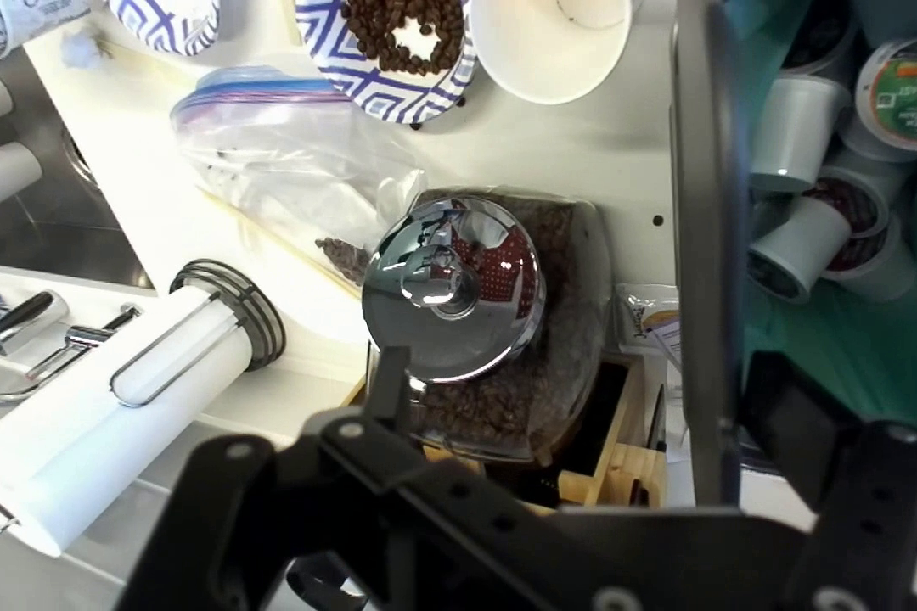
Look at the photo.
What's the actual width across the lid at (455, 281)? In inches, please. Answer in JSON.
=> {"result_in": 4.8}
